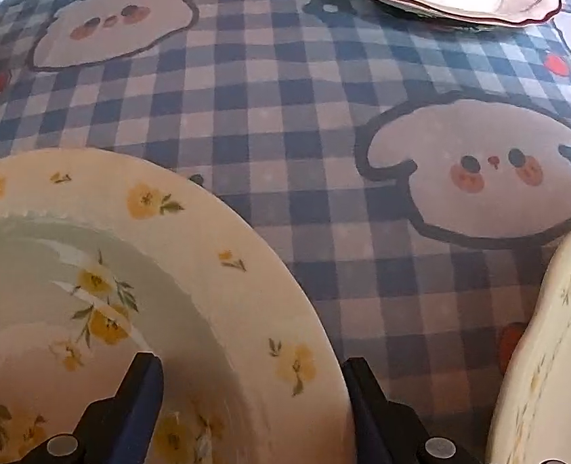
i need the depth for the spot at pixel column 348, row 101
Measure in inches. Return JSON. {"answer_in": 7.0}
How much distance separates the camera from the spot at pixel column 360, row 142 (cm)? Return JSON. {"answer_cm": 16.8}
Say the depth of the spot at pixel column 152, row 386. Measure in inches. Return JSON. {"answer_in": 3.9}
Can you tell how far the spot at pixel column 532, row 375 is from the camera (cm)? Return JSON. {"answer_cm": 9.9}
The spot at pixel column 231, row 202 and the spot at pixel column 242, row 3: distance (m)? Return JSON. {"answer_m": 0.130}
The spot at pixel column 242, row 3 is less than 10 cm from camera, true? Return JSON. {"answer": false}
